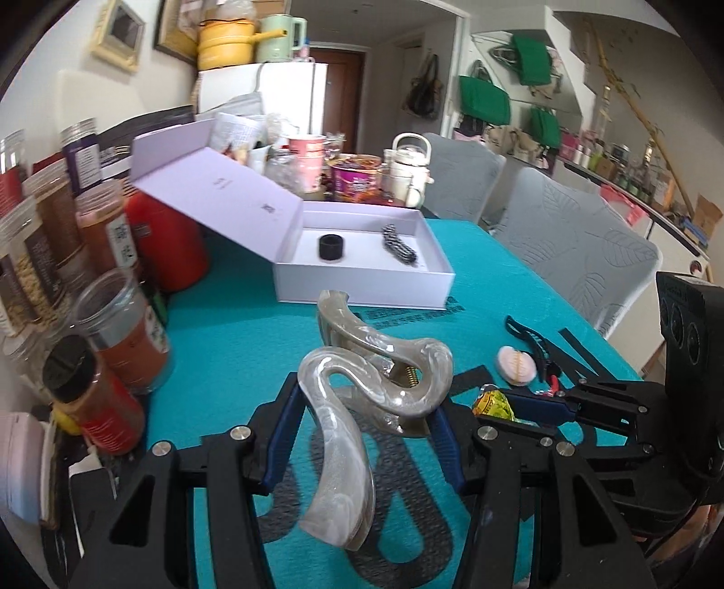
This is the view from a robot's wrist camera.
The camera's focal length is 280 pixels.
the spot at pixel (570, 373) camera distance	11.4 inches
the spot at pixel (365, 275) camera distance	13.0 inches
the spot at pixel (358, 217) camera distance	19.8 inches
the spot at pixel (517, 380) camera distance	10.5 inches
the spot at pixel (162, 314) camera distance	11.4 inches
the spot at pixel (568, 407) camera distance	4.9 inches
